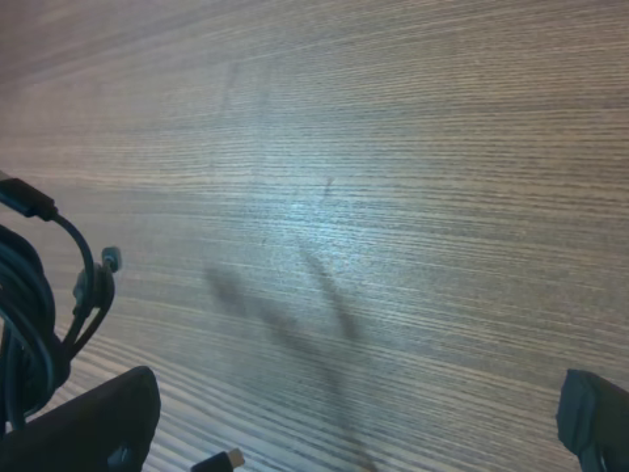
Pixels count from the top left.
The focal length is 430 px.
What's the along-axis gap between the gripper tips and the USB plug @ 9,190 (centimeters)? 9.3 cm.
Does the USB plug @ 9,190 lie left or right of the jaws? Left.
